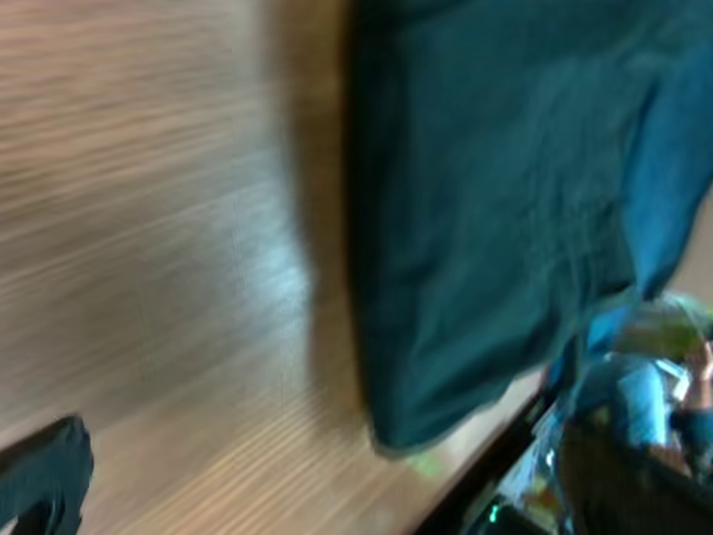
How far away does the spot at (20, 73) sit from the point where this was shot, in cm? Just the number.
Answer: 11.1
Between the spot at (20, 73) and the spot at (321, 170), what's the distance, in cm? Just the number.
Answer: 10.4
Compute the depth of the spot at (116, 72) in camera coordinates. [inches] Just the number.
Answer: 5.0
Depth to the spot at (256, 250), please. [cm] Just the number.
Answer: 18.0
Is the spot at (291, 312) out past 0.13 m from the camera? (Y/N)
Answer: Y
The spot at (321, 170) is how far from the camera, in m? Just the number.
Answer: 0.190
